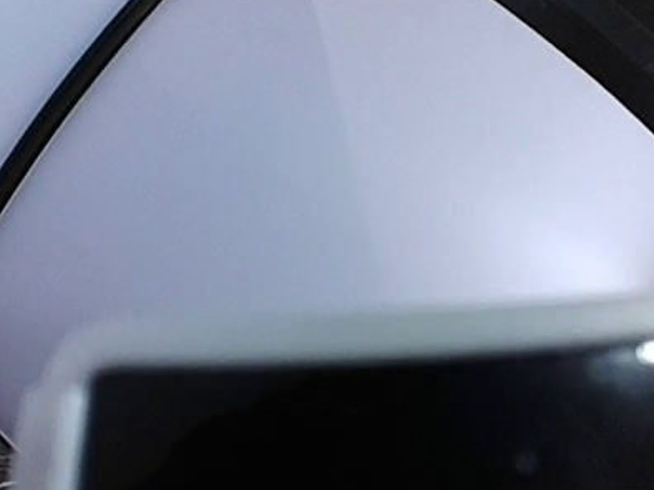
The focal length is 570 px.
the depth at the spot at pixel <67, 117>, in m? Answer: 0.795
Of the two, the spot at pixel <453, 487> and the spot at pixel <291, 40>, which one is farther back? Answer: spot at pixel <291, 40>
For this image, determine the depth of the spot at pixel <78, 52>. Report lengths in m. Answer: 0.765
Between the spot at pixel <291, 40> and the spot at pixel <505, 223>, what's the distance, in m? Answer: 0.394
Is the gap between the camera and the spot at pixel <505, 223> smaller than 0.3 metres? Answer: no
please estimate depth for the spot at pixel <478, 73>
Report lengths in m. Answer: 0.753
